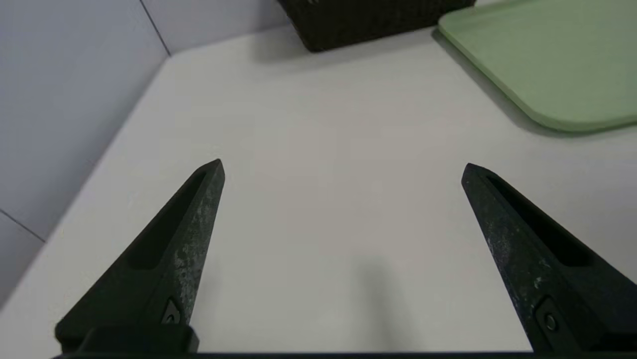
**I'd like to know how much farther pixel x=33, y=175 is than pixel x=31, y=339 from where the camera is. (Unit: inches)**
approximately 4.2 inches

**Does the gap between the lens and pixel x=129, y=58 exceed 8 inches? (yes/no)**
yes

**What is the true 3D distance from pixel x=31, y=339 to pixel x=33, y=175? (Unit: inches)**
approximately 7.1 inches

**please estimate depth for pixel x=361, y=320
(Unit: inches)**
approximately 6.9 inches

**Which one is closer up, pixel x=416, y=189 or pixel x=382, y=133?**
pixel x=416, y=189

**I want to know how far pixel x=610, y=140 is from the camera. (Unit: inches)**
approximately 9.0 inches

**In the actual world, pixel x=382, y=133 is how far from pixel x=361, y=320? (Unit: inches)**
approximately 6.6 inches

